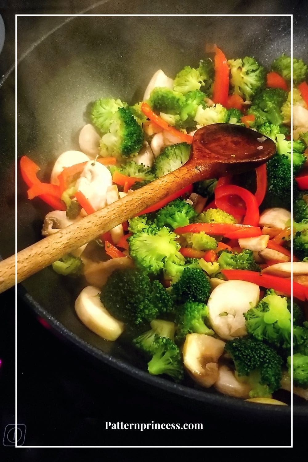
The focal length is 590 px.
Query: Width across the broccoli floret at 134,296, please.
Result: Roughly 0.048 m
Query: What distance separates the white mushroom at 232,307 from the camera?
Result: Roughly 0.398 m
